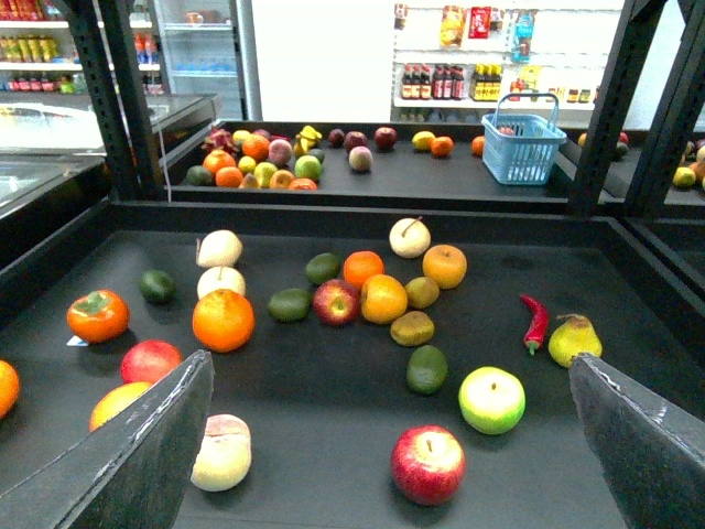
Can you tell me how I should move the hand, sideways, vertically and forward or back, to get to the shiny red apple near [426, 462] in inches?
Right 2.9 inches / down 13.8 inches / forward 9.1 inches.

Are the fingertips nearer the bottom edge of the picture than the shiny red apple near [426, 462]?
No.

